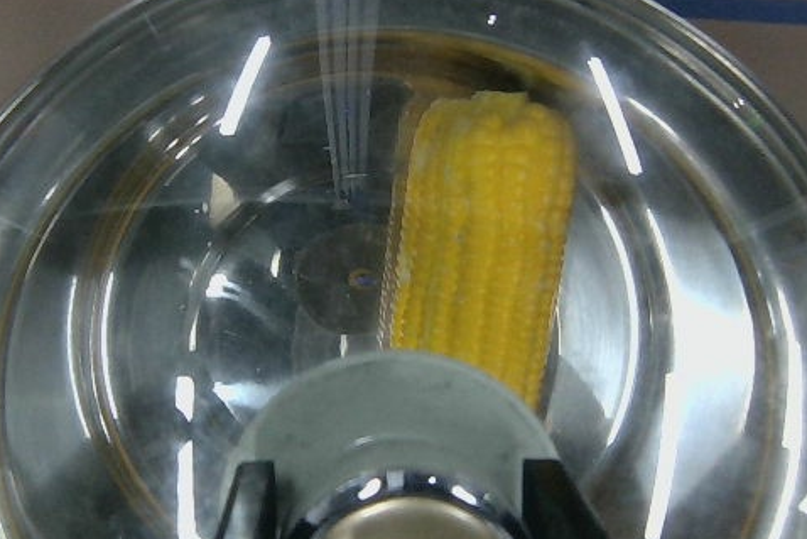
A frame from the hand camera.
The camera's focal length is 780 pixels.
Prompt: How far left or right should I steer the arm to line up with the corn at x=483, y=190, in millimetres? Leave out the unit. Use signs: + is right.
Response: 29

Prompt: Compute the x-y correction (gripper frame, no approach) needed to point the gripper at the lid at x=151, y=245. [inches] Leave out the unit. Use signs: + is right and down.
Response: [-2.9, -1.6]

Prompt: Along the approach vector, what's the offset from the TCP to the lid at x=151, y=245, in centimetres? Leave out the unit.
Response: 10.3

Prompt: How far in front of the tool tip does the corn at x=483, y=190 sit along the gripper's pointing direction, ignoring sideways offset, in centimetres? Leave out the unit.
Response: 7.1

